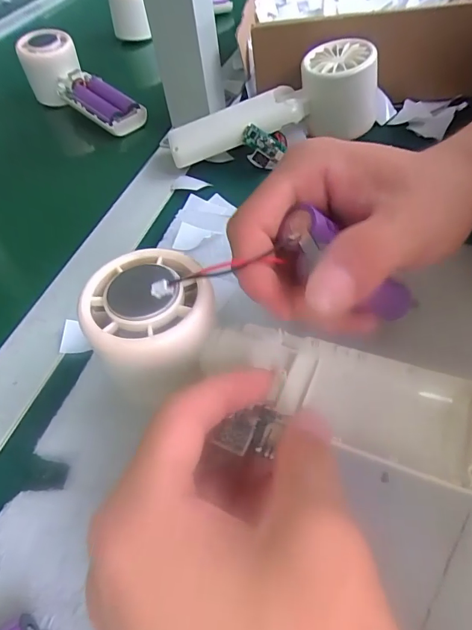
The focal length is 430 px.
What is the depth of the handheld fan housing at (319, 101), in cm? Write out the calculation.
Edge pixels: (169, 131), (376, 96)
Real size ≈ 16.2 cm
Apparent size = sqrt((376 - 169)^2 + (131 - 96)^2) = 210 px
Distance = focal length * real size / apparent size = 430 * 16.2 / 210 = 33.2 cm
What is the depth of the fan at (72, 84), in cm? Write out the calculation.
Edge pixels: (21, 36), (125, 135)
Real size ≈ 14.5 cm
Apparent size = sqrt((125 - 21)^2 + (135 - 36)^2) = 144 px
Distance = focal length * real size / apparent size = 430 * 14.5 / 144 = 43.3 cm
